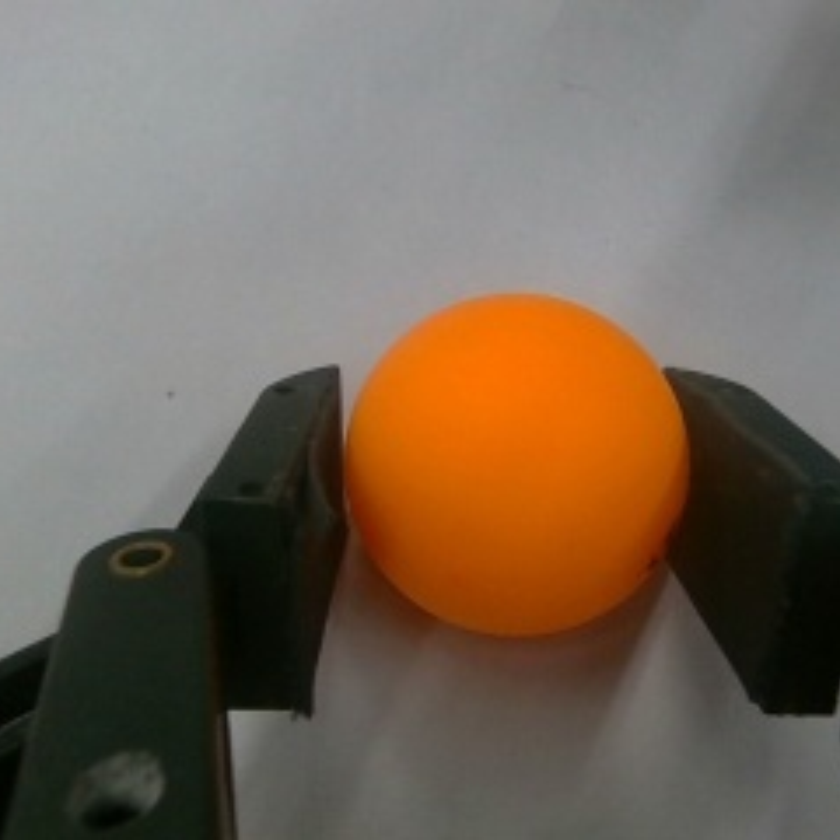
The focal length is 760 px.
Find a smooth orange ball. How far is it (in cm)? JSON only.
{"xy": [519, 428], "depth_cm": 7.5}
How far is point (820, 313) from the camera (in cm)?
12.8
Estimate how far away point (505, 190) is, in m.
0.141
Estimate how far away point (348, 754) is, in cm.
9.2
